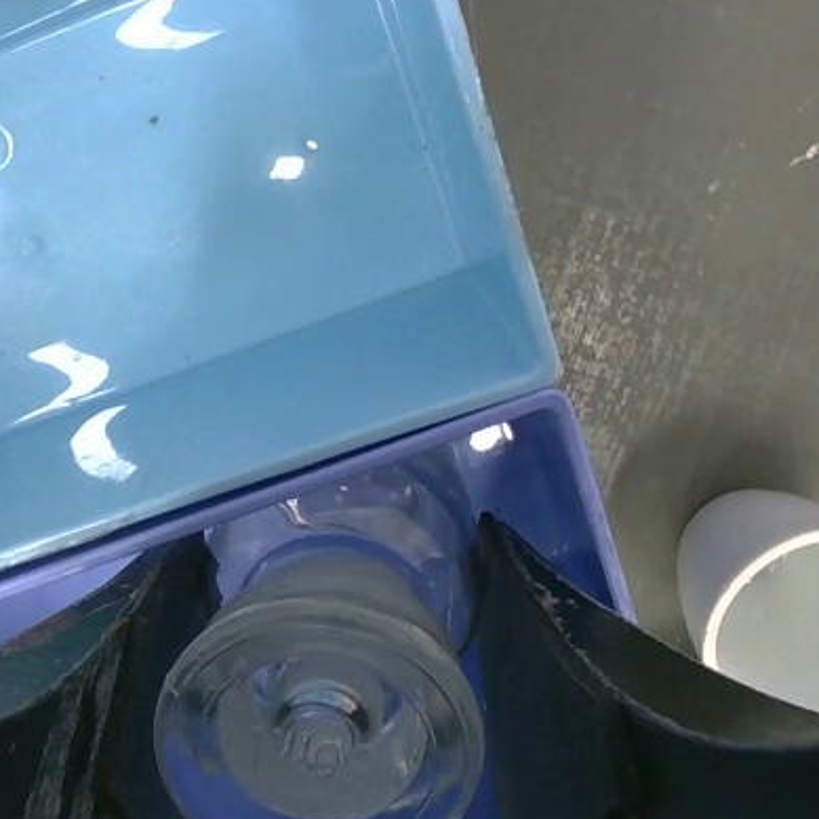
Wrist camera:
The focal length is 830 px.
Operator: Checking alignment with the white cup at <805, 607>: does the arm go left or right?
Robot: My answer: right.
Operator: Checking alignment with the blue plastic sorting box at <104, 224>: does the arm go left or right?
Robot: My answer: left.
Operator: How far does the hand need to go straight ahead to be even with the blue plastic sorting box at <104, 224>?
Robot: Looks like 5.5 centimeters.
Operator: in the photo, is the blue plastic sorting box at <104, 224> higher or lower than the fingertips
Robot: In the photo, the blue plastic sorting box at <104, 224> appears higher than the fingertips.
